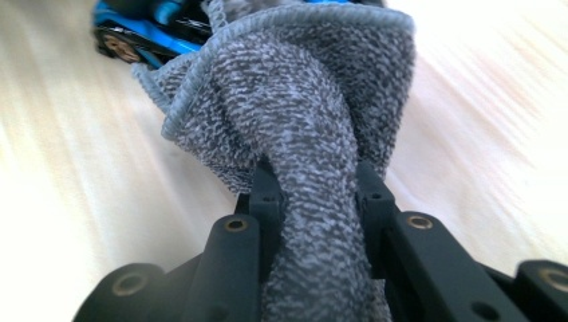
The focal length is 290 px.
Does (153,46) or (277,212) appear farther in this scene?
(153,46)

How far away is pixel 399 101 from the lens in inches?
3.49

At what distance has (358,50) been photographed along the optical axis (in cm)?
8.3

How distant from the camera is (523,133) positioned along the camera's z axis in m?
0.144

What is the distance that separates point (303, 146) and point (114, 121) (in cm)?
10.9

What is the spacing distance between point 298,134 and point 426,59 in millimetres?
123

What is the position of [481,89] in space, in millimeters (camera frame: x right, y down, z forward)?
(106, -38, 155)

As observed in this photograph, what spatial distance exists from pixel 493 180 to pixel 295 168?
10.9 cm

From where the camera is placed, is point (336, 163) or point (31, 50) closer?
point (336, 163)

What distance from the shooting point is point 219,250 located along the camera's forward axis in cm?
6.1

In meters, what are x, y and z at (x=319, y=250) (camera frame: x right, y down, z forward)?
(0.009, 0.021, 0.069)

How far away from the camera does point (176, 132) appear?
90 mm

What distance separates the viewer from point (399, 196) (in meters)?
0.129

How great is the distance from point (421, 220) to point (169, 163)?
108 millimetres

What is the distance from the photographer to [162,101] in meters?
0.090

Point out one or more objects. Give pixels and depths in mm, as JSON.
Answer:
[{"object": "bunched grey cloth", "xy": [308, 106], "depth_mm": 82}, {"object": "car", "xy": [146, 26], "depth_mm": 141}]

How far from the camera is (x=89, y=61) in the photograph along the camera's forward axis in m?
0.157

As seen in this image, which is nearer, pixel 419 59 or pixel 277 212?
pixel 277 212
